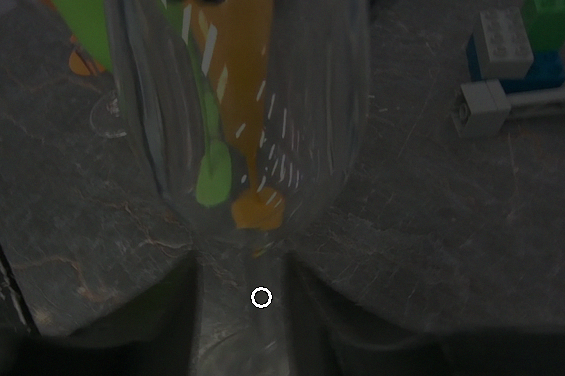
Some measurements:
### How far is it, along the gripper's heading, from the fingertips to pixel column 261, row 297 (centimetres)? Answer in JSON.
{"value_cm": 5}

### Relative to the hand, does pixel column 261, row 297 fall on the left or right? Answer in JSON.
{"value": "right"}

